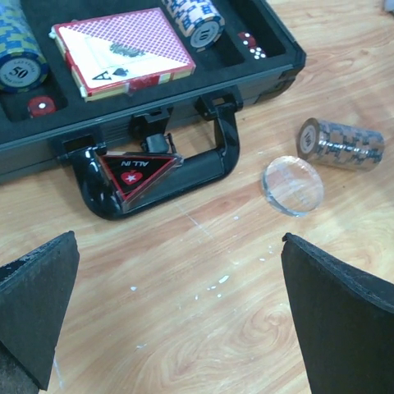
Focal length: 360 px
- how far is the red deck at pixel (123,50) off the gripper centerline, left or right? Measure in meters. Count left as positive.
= 0.044
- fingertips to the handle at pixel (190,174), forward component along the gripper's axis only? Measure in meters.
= 0.112
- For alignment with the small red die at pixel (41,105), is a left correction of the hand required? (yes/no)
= yes
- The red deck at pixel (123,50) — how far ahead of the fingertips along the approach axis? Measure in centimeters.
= 17.4
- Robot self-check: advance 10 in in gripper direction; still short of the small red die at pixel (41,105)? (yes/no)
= no
